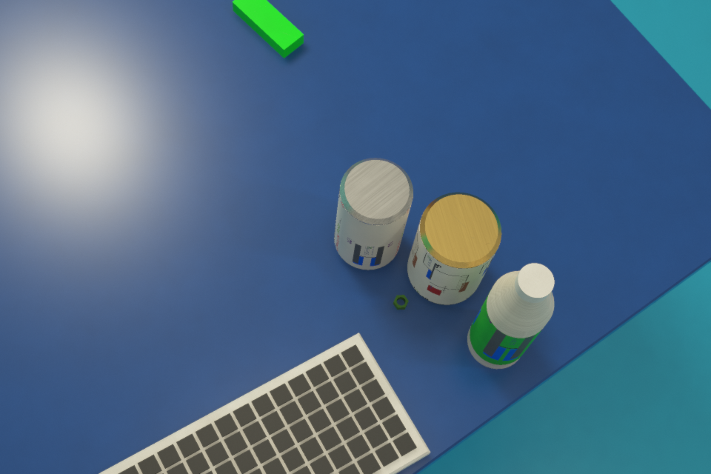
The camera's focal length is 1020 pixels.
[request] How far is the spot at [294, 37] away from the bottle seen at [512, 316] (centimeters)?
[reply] 41.0 cm
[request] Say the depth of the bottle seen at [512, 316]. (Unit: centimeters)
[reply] 86.2 cm
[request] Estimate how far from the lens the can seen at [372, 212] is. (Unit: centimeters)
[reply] 90.2 cm
